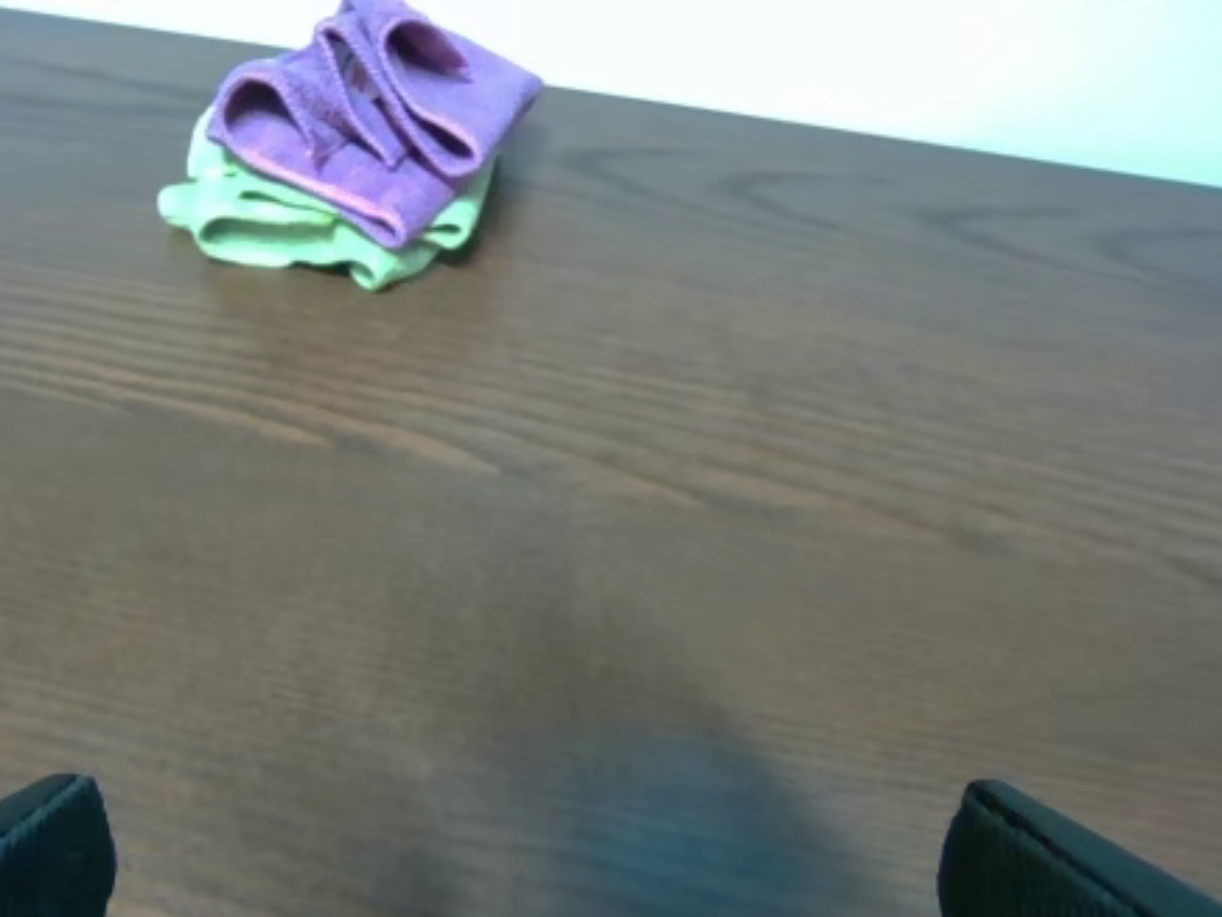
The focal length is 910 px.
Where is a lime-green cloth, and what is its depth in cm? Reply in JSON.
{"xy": [262, 225], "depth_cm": 37.8}
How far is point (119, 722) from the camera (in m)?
0.24
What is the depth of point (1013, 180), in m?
0.53
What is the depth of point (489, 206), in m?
0.45
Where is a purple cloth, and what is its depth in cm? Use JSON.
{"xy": [390, 93], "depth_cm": 35.6}
